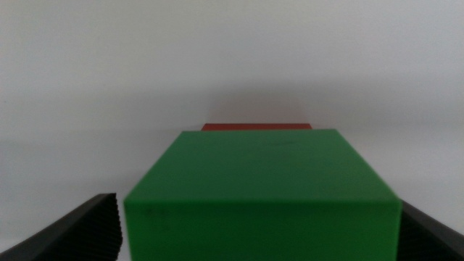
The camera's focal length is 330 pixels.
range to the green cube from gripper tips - 4 cm
